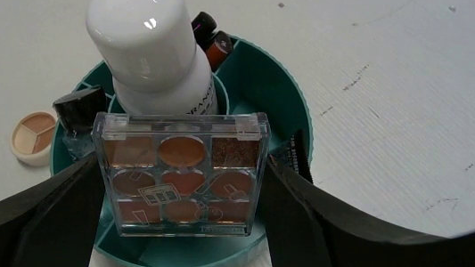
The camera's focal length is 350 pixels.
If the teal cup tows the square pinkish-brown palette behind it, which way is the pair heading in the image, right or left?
Right.
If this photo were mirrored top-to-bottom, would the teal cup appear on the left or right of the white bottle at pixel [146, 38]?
Right.
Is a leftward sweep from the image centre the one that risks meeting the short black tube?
Yes.
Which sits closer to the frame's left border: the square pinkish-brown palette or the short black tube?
The short black tube.
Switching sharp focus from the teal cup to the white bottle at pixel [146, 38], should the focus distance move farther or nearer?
Nearer.
